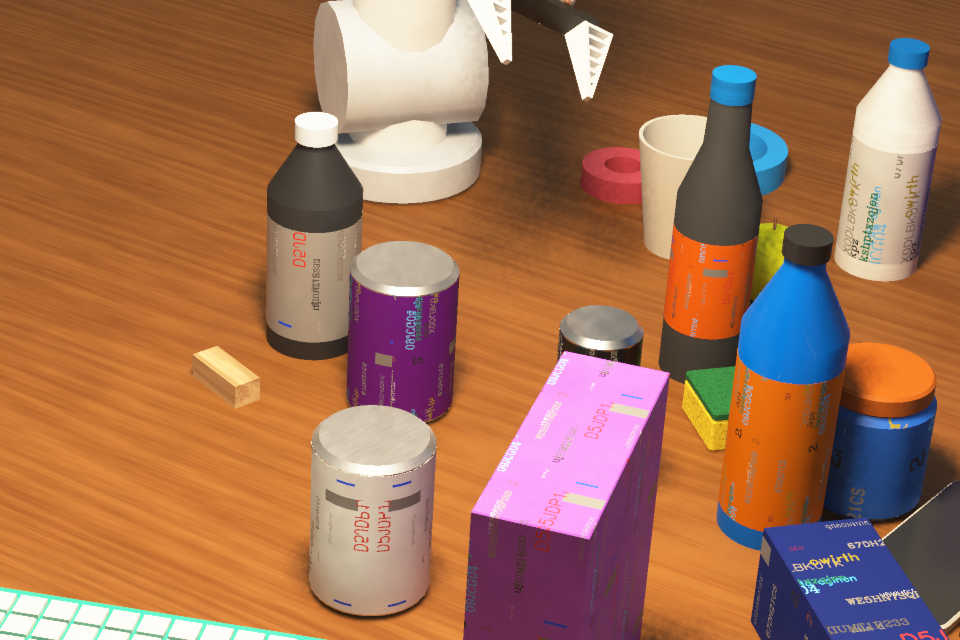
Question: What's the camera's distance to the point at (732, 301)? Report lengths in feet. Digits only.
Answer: 5.1

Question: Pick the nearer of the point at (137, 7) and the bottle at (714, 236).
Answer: bottle at (714, 236)

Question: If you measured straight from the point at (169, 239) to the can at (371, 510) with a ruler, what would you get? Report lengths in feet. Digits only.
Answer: 1.7

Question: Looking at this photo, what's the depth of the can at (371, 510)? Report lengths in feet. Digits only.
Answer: 4.3

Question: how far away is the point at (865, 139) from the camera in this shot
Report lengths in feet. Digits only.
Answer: 5.6

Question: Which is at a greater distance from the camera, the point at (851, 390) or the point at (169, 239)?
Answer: point at (169, 239)

